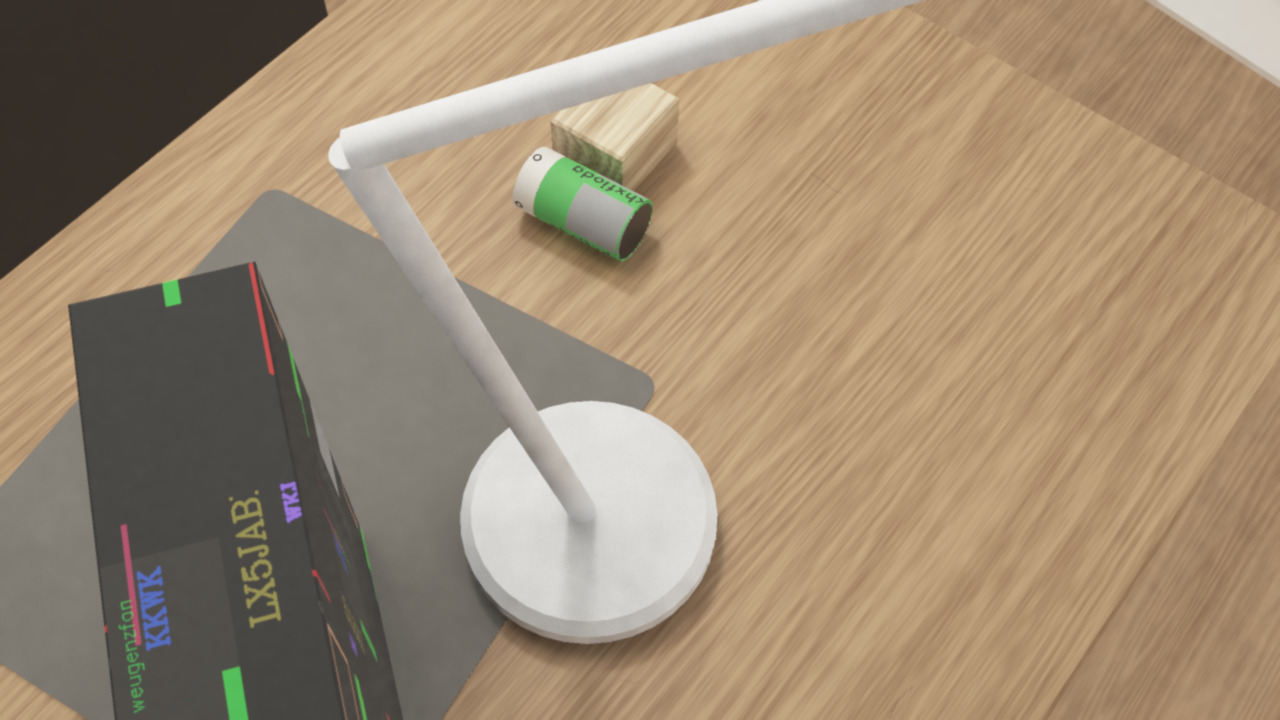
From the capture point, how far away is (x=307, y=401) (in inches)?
19.48

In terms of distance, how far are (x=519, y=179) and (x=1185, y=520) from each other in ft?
3.60

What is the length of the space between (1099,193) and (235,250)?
43.4 centimetres

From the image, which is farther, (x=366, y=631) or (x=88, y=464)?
(x=366, y=631)

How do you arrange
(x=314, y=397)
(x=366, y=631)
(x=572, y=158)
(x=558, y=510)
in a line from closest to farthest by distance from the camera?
(x=366, y=631), (x=558, y=510), (x=314, y=397), (x=572, y=158)

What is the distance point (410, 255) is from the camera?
0.41m

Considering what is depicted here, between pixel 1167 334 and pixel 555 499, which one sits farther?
pixel 1167 334

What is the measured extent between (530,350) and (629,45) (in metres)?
0.31

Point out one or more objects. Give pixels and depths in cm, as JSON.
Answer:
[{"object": "block", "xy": [619, 133], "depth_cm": 68.3}]

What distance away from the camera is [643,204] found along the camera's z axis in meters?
0.67

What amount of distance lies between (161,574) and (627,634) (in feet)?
0.80

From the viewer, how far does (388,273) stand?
68.3 centimetres

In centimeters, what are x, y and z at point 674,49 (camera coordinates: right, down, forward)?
(0.9, -7.9, 36.0)

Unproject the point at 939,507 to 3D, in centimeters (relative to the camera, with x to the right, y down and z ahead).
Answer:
(13.3, 6.6, 62.5)

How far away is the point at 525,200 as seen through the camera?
68.2 centimetres

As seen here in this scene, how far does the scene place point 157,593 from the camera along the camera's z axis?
37.6cm

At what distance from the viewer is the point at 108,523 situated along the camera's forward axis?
0.39 m

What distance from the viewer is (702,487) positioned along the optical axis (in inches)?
23.90
